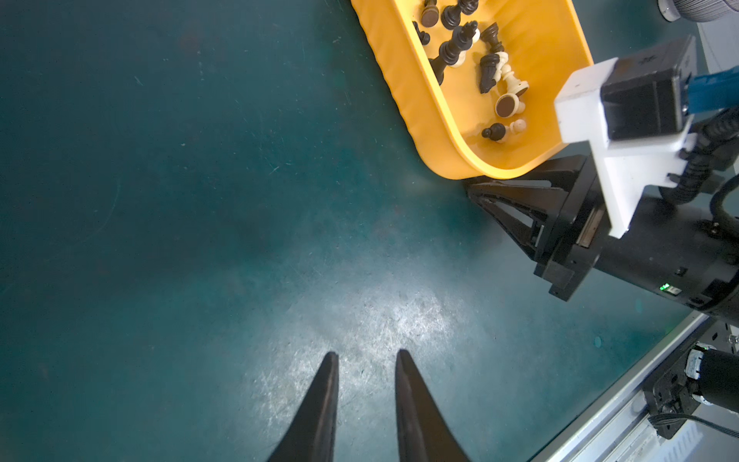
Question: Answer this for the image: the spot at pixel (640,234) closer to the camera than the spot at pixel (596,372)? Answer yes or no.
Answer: yes

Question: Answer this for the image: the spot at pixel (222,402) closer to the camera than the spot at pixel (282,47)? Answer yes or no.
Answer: yes

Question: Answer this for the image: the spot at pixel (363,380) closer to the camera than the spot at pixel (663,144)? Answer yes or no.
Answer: no

